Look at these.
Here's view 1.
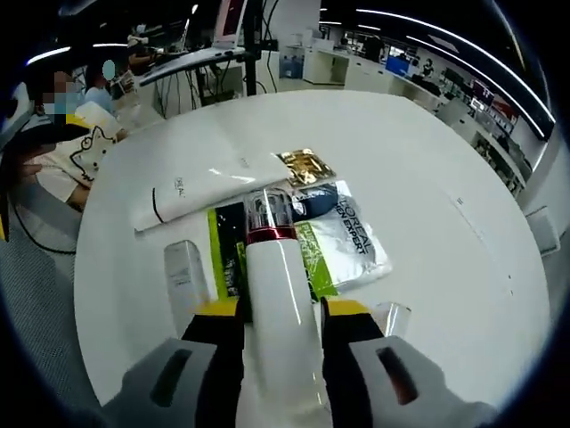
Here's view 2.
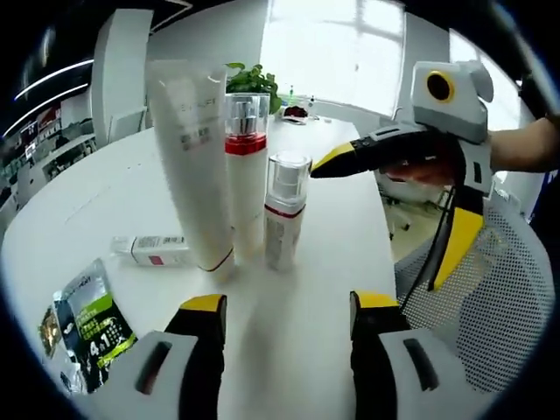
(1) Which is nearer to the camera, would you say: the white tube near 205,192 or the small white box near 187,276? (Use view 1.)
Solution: small white box
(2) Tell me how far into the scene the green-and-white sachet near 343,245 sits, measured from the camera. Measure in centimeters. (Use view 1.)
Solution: 17.1
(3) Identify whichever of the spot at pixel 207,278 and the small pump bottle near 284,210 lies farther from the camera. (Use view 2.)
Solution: spot at pixel 207,278
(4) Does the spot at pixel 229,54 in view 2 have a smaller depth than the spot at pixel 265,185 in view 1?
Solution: No
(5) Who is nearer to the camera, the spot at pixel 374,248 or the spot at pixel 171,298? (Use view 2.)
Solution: spot at pixel 171,298
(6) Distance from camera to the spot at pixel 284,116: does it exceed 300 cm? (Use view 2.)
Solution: No
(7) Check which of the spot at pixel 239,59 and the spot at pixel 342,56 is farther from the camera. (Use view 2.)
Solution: spot at pixel 239,59
